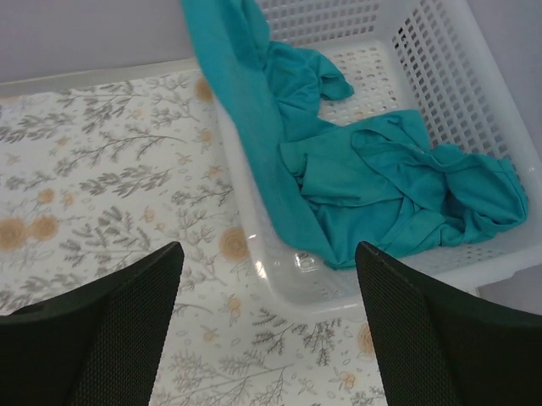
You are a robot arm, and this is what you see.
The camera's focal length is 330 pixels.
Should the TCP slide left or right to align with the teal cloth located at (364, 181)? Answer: right
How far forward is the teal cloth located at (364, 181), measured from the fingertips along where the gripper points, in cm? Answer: ~16.8cm
